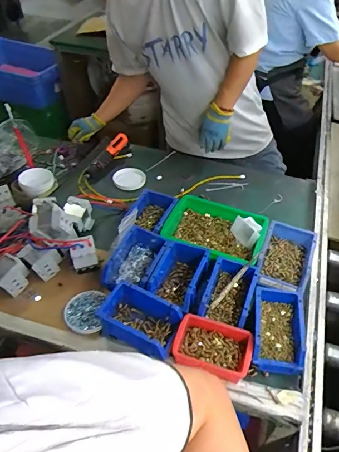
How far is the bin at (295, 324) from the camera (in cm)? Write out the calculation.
Endpoints: (280, 290), (277, 374)
True size ≈ 17.8 cm
Size in the image = √((280 − 277)² + (374 − 290)²) = 84 px
Focal length ≈ 350 px
Depth = focal length × true size ÷ size in the image = 350 × 17.8 ÷ 84 = 74.2 cm
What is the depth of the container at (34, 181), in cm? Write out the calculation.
Endpoints: (17, 180), (55, 180)
True size ≈ 11.3 cm
Size in the image = 55 − 17 = 38 px
Depth = focal length × true size ÷ size in the image = 350 × 11.3 ÷ 38 = 104.1 cm
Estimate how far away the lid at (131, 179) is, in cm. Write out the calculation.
Endpoints: (112, 179), (146, 179)
True size ≈ 11.0 cm
Size in the image = 146 − 112 = 34 px
Depth = focal length × true size ÷ size in the image = 350 × 11.0 ÷ 34 = 113.2 cm
